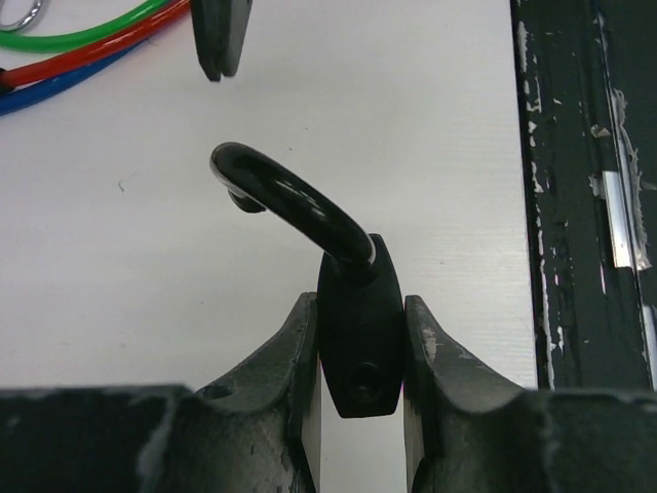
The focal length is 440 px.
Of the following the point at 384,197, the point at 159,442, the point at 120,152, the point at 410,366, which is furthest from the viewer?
the point at 120,152

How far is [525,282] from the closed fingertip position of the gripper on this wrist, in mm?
180

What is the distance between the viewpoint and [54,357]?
0.333 metres

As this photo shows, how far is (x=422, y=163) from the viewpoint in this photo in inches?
12.67

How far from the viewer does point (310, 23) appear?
376 mm

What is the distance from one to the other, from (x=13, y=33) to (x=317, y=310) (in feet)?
1.529

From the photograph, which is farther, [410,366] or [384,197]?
[384,197]

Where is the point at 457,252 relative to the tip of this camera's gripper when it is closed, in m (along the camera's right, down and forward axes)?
(0.076, -0.015, 0.150)

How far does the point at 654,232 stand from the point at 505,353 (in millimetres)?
129

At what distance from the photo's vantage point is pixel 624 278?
271 mm

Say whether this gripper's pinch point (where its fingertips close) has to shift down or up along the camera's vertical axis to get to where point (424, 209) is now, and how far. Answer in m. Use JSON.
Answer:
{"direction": "up", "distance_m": 0.046}

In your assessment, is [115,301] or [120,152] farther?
[120,152]

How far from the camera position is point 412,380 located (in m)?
0.102

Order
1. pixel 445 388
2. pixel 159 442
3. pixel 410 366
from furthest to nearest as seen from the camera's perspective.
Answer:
pixel 410 366
pixel 445 388
pixel 159 442

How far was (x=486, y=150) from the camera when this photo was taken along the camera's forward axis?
1.036 ft

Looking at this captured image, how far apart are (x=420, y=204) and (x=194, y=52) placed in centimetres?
23.7

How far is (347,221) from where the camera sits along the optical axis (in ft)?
0.294

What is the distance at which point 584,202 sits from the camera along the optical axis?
29.0 cm

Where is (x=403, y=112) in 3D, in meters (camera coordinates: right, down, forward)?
(0.058, -0.103, 0.337)

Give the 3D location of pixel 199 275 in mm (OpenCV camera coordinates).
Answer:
(-92, 21, 330)

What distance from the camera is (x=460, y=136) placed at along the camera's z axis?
0.323 m

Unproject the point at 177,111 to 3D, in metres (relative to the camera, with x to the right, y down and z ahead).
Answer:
(-0.122, -0.110, 0.375)

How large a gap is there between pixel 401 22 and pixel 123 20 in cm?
24.0

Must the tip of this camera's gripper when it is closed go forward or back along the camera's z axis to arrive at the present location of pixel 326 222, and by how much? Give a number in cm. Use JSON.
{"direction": "back", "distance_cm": 6.2}

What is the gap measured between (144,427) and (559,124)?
1.135ft

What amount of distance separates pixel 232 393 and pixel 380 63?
0.333 meters

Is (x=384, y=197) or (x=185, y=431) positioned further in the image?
(x=384, y=197)
